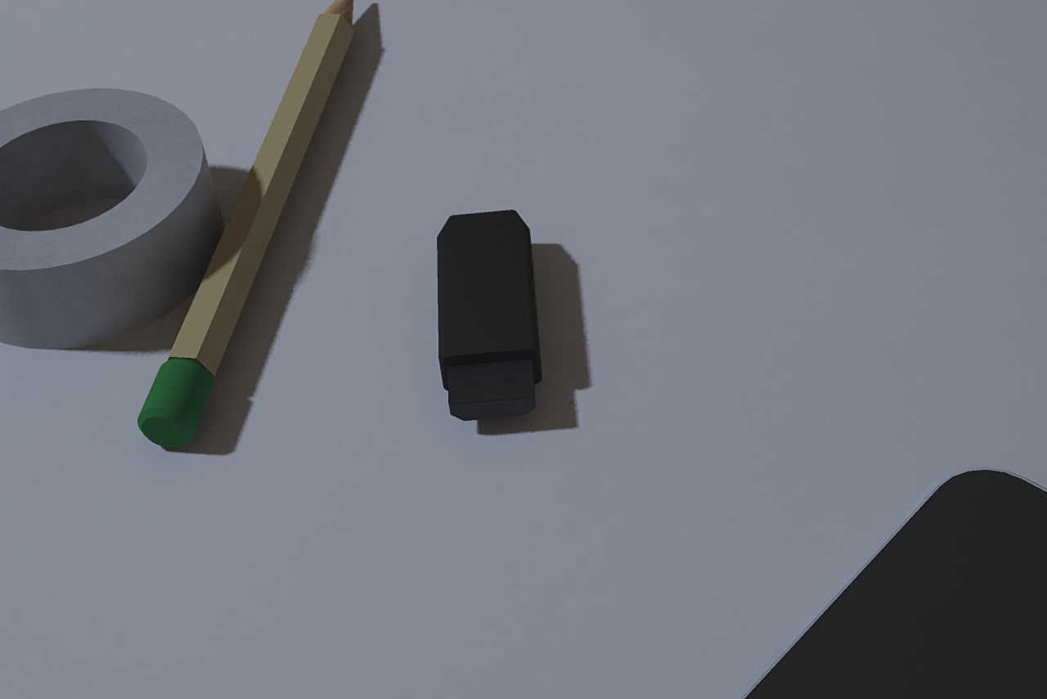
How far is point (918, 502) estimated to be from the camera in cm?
24.5

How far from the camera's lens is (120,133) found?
0.31 metres

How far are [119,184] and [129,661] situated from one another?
111 millimetres

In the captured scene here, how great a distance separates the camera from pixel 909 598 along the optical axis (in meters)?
0.23

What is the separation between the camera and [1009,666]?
0.22 m

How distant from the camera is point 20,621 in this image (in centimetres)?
25.3

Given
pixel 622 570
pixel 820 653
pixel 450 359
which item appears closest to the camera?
pixel 820 653

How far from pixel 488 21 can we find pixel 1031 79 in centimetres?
11.4

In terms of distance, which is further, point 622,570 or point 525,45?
point 525,45

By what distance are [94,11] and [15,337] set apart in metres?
0.11

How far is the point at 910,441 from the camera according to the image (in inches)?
10.38

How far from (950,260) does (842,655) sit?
9.3 cm

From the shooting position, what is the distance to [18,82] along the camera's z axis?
1.169 ft

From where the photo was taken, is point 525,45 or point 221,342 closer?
point 221,342

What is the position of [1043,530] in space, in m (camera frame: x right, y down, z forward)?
(0.075, 0.026, 0.239)

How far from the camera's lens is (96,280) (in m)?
0.29

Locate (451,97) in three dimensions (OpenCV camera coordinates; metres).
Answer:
(-0.015, -0.052, 0.340)

